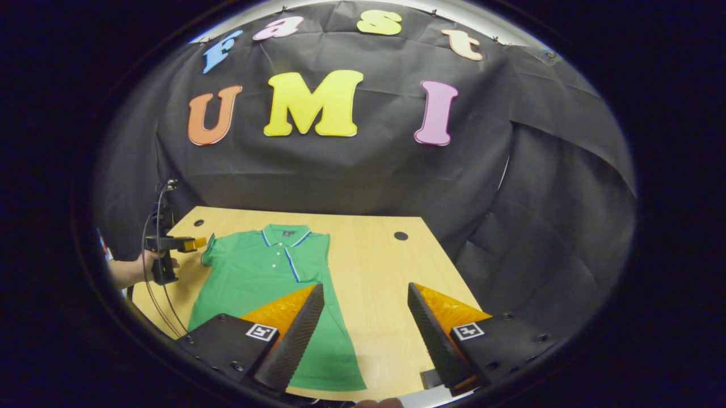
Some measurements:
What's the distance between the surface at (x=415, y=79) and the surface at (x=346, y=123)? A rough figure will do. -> 13 inches
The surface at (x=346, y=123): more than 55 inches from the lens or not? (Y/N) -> N
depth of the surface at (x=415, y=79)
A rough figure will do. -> 19 inches
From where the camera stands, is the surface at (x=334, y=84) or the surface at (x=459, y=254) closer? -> the surface at (x=334, y=84)
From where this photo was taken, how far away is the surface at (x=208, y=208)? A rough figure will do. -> 26 inches
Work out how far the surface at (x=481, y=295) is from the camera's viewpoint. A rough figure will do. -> 30 inches
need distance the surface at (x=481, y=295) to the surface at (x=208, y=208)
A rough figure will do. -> 61 inches
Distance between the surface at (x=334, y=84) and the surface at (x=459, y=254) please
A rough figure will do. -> 45 inches
